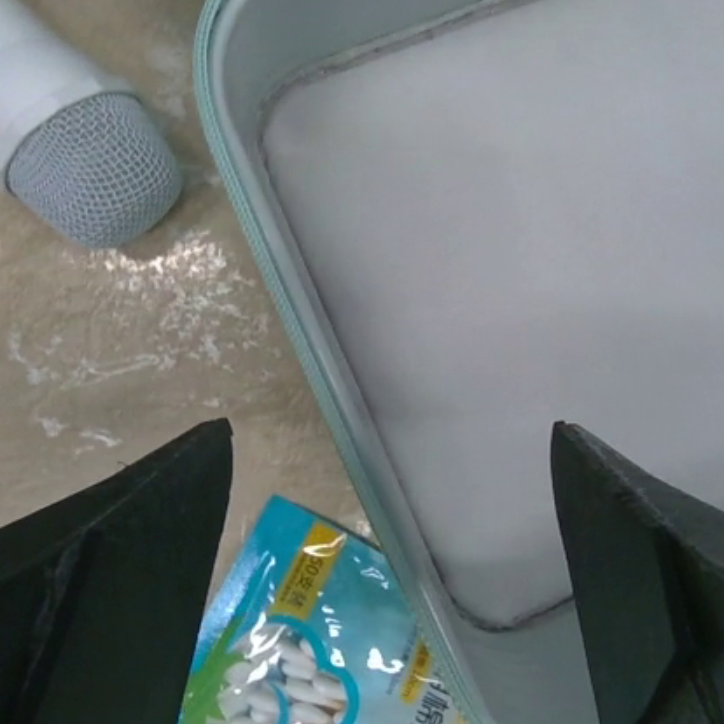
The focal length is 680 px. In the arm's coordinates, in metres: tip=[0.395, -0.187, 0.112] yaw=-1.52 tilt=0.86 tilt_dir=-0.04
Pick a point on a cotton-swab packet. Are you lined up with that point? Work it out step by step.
Cotton-swab packet: at (294, 651)
Spot straight below the gripper: (372, 398)
Gap right in the image ~ -0.026 m
Gap up in the image ~ -0.085 m
Image right, in the arm's axes = (cos(yaw), sin(yaw)) = (cos(-1.52), sin(-1.52)) = (0.051, -0.999)
Image up, in the arm's axes = (-sin(yaw), cos(yaw)) = (0.999, 0.051)
Move = gap right * image right + gap up * image up = -0.026 * (0.051, -0.999) + (-0.085) * (0.999, 0.051) = (-0.086, 0.022) m
Goal = tip + move = (0.395, -0.187) + (-0.086, 0.022) = (0.309, -0.165) m
Length of the move = sqrt((-0.086)**2 + 0.022**2) = 0.089 m
Lined up (within 0.02 m)? 0.089 >= 0.02, so no
